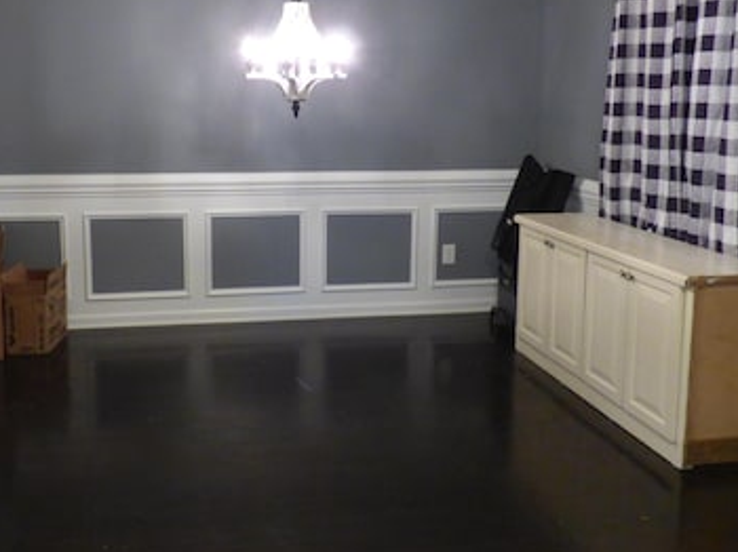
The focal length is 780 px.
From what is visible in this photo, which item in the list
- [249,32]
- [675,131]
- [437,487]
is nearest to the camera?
[437,487]

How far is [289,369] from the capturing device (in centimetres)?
426

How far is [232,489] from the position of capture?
303 centimetres

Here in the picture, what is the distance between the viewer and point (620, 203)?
14.1 feet

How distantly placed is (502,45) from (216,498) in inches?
137

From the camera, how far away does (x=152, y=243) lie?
4.76m

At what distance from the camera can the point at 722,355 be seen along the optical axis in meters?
3.28

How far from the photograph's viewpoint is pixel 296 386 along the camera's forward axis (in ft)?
13.3

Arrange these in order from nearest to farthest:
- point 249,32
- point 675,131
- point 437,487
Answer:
point 437,487 < point 675,131 < point 249,32

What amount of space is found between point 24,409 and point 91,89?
1.95m

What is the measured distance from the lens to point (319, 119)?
4900 mm

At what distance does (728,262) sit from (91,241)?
3418 mm

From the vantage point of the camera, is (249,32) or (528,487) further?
(249,32)

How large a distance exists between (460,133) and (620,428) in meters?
2.21

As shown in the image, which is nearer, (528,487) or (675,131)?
(528,487)

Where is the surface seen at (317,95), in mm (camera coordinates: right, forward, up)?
(-327, 4852, 1140)

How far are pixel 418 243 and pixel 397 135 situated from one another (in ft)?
2.36

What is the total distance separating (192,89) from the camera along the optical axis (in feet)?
15.2

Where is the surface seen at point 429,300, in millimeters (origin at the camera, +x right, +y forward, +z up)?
(388, 5299, -149)

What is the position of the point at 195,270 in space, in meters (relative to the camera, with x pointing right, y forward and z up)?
(-1.09, 4.86, 0.04)

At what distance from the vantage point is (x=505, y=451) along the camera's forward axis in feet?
11.4

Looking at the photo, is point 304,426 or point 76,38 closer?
point 304,426

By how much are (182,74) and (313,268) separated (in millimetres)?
1476
